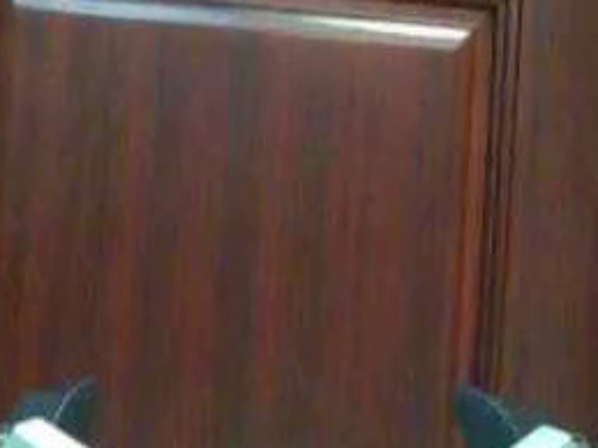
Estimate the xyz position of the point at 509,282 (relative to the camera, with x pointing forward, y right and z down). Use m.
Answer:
(0.598, 0.162, 0.033)

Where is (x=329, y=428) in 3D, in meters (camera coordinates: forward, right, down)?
(0.600, 0.023, 0.119)

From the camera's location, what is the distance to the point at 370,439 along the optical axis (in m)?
0.601

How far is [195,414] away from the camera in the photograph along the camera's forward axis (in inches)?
23.50

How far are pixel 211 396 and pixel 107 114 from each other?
187 millimetres

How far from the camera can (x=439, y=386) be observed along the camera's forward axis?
0.599 metres

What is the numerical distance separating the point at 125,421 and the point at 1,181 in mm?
175

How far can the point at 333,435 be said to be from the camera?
0.600 metres

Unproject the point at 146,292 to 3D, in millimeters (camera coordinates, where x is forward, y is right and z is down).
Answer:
(593, -121, 40)

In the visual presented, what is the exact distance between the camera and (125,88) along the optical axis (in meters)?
0.587

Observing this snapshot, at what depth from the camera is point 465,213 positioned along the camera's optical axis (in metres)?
0.596

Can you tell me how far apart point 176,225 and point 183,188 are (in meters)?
0.023

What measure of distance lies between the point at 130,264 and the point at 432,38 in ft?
0.899

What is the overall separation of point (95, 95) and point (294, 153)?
0.533 ft

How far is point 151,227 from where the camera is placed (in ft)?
1.939

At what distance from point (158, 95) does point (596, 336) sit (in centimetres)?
36.7

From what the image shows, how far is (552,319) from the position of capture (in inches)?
23.56

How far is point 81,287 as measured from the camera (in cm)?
59.1
